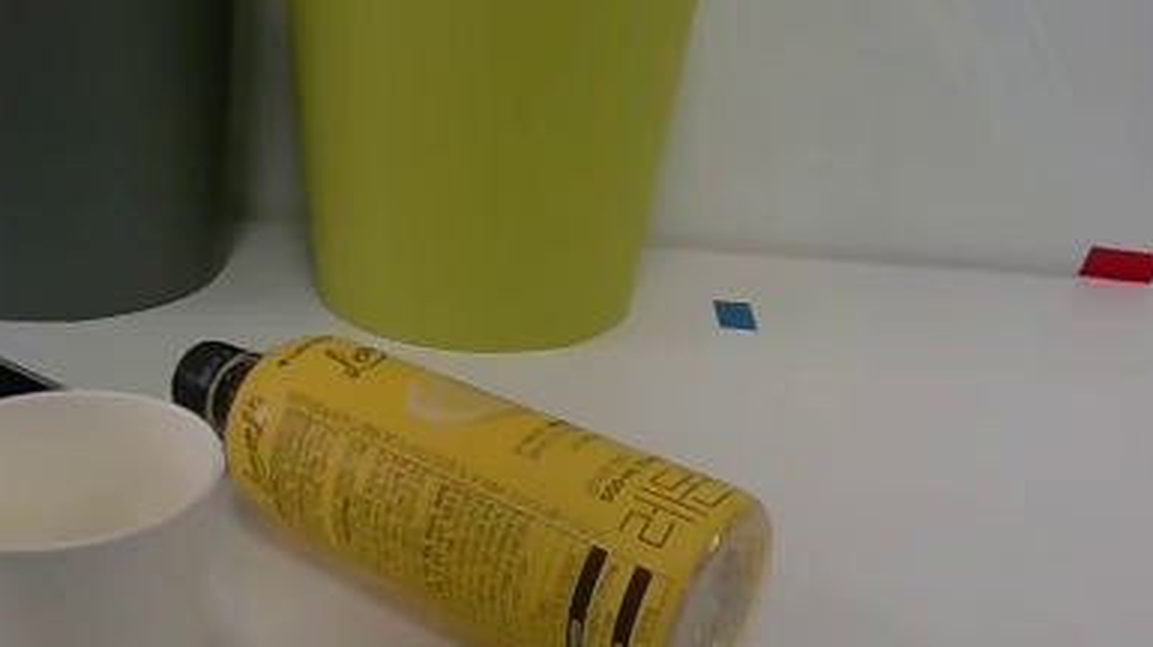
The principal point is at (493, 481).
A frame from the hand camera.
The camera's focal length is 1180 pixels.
1. Tell me the coordinates of the yellow-labelled plastic bottle in the camera's frame of reference, where the axes are x right, y down, z forward, in millimetres.
(29, 24, 293)
